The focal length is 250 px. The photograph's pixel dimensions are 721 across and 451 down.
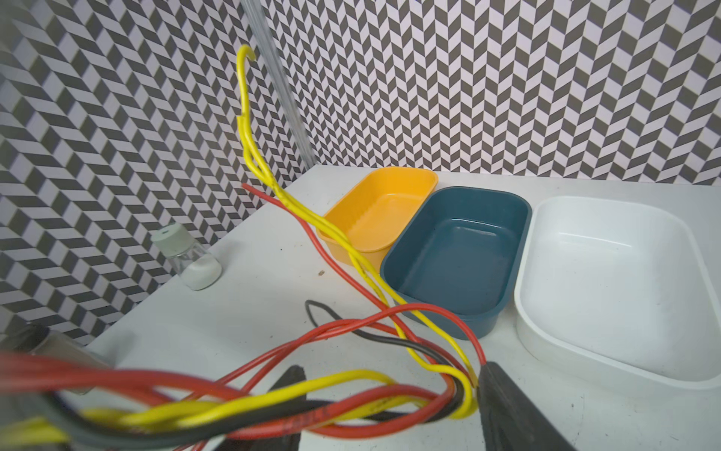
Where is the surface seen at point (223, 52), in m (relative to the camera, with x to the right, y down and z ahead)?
(-0.383, -0.417, 0.634)

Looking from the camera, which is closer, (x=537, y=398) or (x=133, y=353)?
(x=537, y=398)

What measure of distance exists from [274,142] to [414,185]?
0.480 metres

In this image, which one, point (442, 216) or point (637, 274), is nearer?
point (637, 274)

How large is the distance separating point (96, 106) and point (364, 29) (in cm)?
53.7

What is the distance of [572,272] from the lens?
1.103 feet

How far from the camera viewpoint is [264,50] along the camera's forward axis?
68.8cm

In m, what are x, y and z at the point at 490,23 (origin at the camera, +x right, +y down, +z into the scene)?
(0.205, -0.342, 0.449)

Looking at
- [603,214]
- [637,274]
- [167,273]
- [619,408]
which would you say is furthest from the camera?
[167,273]

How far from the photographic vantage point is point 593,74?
43.6 centimetres

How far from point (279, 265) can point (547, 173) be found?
1.977ft

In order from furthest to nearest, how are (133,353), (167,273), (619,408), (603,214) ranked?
(167,273), (133,353), (603,214), (619,408)

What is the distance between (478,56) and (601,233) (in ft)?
1.186

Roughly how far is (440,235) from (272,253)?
373mm

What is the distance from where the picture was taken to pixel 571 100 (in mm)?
468

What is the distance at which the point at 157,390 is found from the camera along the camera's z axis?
74mm

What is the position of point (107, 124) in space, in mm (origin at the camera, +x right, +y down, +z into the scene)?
(-512, -186, 481)

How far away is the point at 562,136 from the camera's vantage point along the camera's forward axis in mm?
504

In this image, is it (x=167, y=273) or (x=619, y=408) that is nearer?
(x=619, y=408)

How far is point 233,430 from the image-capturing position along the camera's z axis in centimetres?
6.1

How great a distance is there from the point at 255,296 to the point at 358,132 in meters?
0.488

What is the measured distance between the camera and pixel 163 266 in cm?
57.7

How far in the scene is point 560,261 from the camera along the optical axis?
0.353 metres
